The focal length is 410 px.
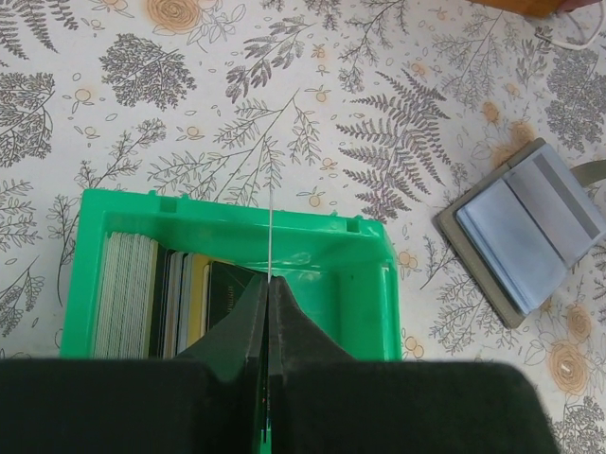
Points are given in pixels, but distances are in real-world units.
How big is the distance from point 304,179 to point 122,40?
15.9 centimetres

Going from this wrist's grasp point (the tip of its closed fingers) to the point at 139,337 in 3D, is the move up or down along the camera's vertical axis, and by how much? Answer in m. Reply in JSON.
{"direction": "down", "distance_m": 0.030}

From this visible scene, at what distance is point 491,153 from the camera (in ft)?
1.222

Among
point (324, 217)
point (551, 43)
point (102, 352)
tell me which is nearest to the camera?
point (102, 352)

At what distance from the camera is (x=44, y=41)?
0.252 m

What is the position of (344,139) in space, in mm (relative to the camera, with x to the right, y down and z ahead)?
(31, -67, 317)

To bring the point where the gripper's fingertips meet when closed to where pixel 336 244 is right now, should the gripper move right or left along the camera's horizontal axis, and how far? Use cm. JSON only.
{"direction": "right", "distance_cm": 3.0}

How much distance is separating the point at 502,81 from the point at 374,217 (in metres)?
0.219

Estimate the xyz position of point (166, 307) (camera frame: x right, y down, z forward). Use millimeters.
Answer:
(-68, 40, 196)

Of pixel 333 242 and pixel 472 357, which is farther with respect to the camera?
pixel 472 357

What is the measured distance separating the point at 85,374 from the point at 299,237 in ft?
0.559

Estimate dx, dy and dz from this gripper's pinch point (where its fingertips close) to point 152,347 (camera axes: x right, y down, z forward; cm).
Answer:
(-5.9, 3.7, 3.8)

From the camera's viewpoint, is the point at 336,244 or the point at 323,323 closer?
the point at 336,244

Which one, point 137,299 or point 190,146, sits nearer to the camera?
point 137,299

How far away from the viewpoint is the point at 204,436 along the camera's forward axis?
0.036 m

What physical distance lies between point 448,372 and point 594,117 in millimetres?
521

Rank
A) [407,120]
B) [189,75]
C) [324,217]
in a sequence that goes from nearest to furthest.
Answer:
[324,217], [189,75], [407,120]

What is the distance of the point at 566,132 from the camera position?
0.421 meters

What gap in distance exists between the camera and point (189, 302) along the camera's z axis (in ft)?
0.674

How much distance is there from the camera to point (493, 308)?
32.3cm

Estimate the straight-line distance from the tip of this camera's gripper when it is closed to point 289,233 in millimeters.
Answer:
48

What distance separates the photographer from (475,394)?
3.2 centimetres

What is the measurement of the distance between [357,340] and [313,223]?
3.71 inches

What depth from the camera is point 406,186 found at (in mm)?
326

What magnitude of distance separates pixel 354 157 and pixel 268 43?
11.2cm

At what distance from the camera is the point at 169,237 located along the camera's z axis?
0.194m

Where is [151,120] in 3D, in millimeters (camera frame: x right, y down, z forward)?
(-101, -71, 264)
